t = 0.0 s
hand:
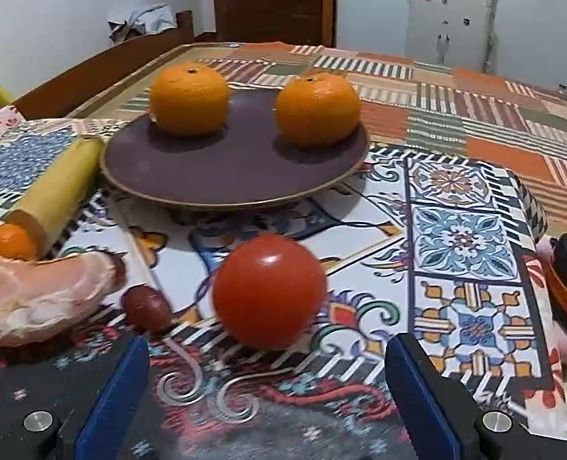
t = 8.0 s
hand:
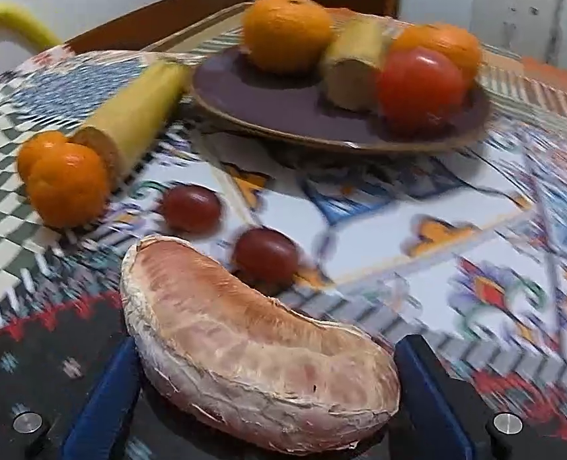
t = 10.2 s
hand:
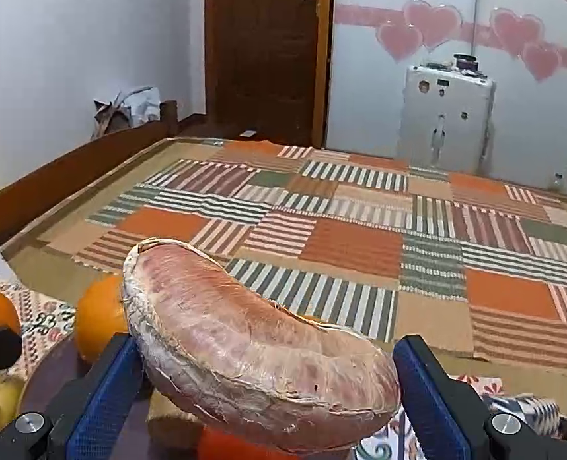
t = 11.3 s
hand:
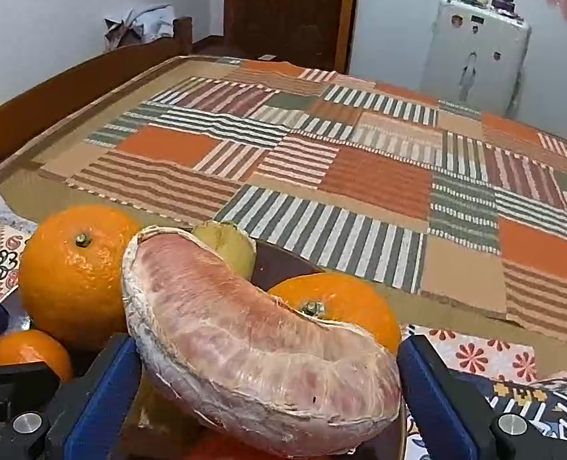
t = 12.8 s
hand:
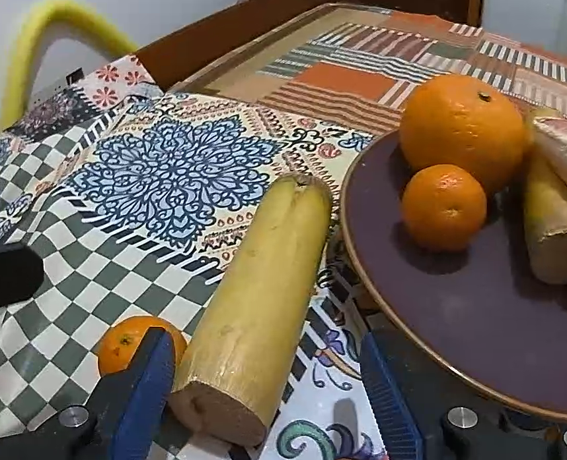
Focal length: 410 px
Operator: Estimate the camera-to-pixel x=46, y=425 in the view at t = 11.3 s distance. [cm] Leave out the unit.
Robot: 6.9
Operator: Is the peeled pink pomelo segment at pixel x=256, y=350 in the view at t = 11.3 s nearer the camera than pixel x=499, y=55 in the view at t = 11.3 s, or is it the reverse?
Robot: peeled pink pomelo segment at pixel x=256, y=350 in the view at t = 11.3 s
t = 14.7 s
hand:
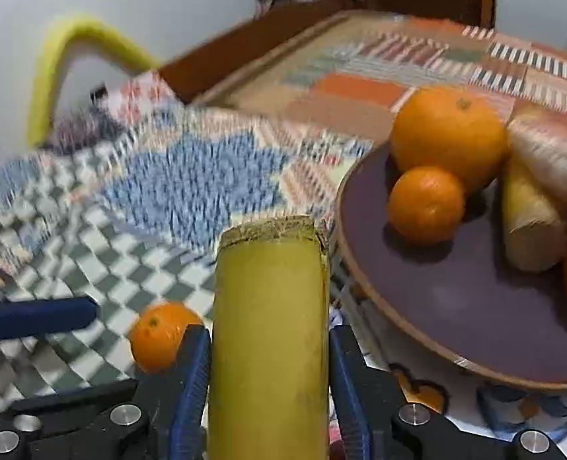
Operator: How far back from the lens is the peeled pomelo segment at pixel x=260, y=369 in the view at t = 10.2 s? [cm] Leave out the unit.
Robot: 9.5
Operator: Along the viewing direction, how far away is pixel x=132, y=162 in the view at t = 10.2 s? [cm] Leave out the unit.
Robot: 114.3
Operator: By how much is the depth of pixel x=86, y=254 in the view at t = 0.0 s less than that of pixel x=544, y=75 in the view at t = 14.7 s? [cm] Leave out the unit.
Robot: 61.2
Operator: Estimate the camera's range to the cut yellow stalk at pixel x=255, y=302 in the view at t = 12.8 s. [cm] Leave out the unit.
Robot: 13.2
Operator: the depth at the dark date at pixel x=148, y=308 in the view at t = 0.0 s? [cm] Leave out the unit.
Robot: 17.6
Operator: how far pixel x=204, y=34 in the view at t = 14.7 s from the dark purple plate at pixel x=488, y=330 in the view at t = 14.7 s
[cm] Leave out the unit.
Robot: 173.5
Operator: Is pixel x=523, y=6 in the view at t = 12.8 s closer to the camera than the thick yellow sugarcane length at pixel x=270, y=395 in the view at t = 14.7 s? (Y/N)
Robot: N
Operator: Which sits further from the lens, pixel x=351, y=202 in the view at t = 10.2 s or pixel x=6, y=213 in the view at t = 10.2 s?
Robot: pixel x=351, y=202 in the view at t = 10.2 s
